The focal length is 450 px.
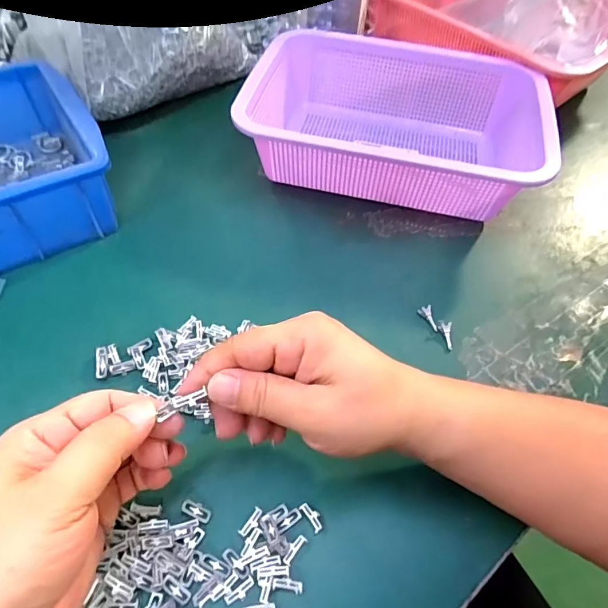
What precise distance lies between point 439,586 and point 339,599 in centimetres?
5.5

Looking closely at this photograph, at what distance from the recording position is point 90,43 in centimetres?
44.0

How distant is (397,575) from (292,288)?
202mm

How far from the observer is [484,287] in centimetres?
36.3

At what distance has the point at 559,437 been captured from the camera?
0.732 feet

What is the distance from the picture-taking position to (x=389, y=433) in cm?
20.6

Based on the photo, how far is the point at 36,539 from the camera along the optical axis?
0.16 meters

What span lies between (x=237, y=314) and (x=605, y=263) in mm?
310

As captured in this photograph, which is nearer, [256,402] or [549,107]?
[256,402]

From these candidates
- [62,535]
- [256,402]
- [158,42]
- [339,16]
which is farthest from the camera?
[339,16]

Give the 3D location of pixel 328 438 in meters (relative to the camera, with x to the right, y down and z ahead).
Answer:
(0.011, 0.060, 0.202)

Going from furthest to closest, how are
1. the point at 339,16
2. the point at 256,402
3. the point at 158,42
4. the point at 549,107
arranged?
the point at 339,16 → the point at 158,42 → the point at 549,107 → the point at 256,402

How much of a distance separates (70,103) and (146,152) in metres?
0.08

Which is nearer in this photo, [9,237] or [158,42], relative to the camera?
[9,237]

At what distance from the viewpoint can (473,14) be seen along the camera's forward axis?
1.821 feet

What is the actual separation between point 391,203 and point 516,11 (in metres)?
0.24

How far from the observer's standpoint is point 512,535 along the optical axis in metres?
0.25

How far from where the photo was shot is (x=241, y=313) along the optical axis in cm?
33.3

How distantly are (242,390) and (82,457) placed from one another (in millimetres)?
70

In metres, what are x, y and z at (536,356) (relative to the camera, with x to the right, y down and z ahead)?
(0.168, 0.038, 0.324)

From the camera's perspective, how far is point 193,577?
0.761 feet

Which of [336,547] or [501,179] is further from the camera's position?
[501,179]

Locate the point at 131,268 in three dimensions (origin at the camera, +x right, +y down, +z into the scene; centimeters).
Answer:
(-13.8, -2.8, 35.7)
